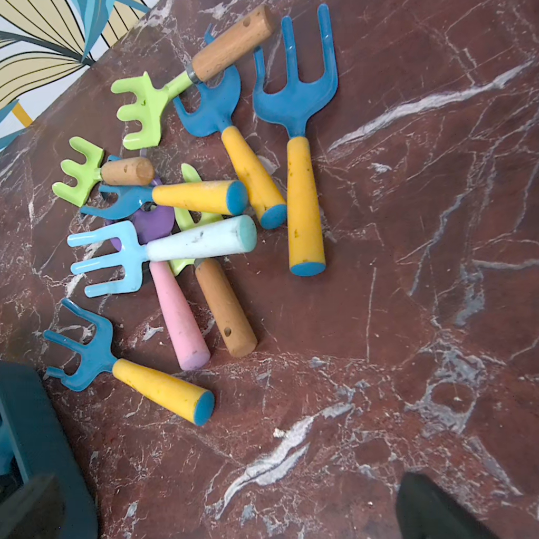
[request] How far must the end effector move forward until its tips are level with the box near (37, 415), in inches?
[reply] I'd say 7.7 in.
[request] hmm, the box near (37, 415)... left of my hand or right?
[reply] Easy: left.
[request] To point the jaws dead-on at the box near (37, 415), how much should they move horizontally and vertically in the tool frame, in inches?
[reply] It's 7.4 in to the left and 6.8 in down in the gripper's frame.
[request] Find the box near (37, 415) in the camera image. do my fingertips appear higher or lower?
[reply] The fingertips are lower in the camera image.
